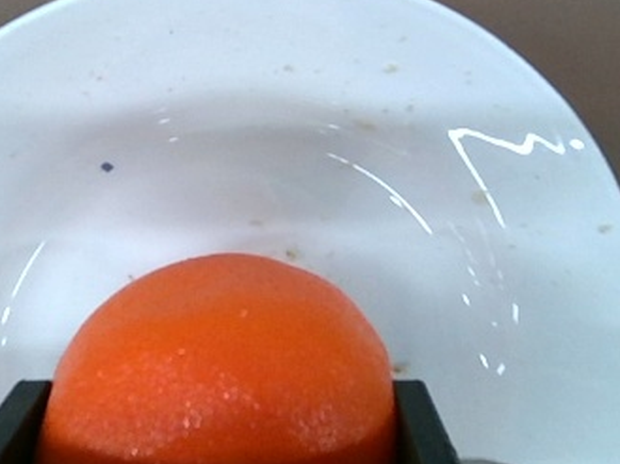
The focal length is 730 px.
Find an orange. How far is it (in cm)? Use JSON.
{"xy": [215, 440], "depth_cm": 12.2}
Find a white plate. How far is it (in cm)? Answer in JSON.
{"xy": [321, 119], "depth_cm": 20.4}
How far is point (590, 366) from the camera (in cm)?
22.4
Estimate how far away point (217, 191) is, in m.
0.209
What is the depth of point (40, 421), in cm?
14.7
